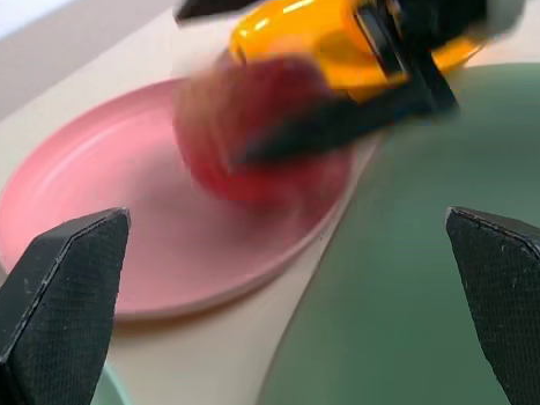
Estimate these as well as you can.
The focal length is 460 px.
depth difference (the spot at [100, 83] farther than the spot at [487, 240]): 0.312 m
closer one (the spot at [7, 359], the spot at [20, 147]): The spot at [7, 359]
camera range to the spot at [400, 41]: 0.171 m
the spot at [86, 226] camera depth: 0.082 m
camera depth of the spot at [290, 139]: 0.165 m
